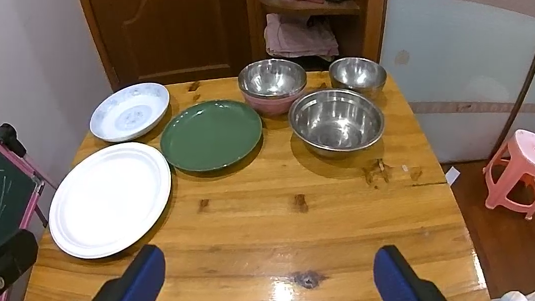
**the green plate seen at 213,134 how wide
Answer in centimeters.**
17.4

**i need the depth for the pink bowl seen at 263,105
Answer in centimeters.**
51.3

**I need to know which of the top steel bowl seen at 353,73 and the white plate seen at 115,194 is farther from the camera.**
top steel bowl

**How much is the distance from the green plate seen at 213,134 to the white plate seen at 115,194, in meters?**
0.197

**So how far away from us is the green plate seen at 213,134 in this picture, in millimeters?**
527

